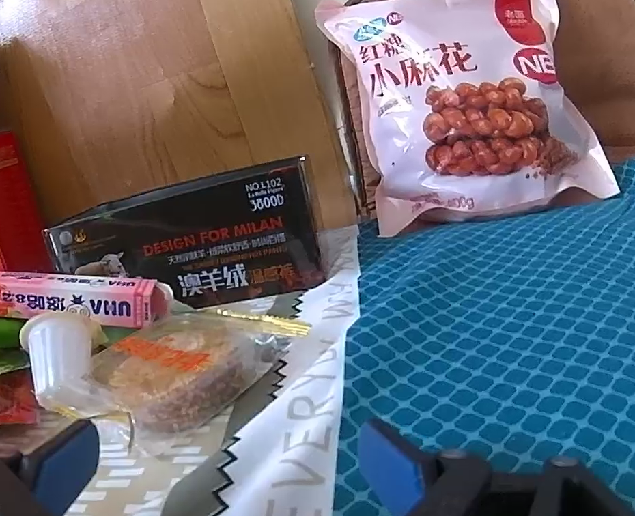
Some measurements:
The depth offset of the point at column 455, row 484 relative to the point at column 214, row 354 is -13.6 centimetres.
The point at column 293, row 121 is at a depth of 51.5 centimetres.
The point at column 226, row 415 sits 21.3 centimetres from the camera.
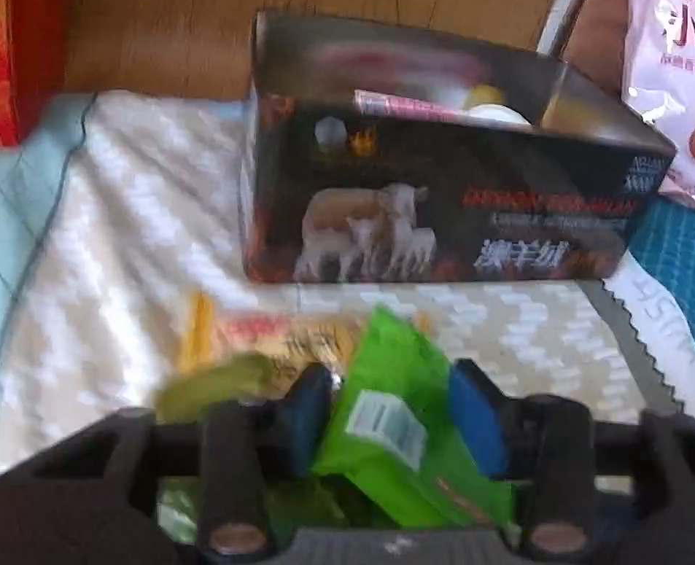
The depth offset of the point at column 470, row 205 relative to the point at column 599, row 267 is -4.9 centimetres.
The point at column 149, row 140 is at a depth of 28.1 centimetres.
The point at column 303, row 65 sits 28.1 centimetres from the camera.
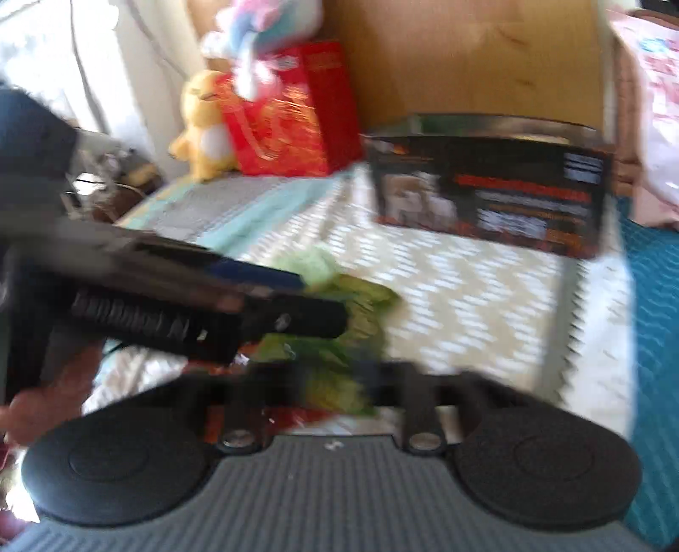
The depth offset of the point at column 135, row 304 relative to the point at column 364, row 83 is -34.1 centimetres.
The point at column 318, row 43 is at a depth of 35.8 centimetres.
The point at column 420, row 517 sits 3.4 centimetres from the camera.
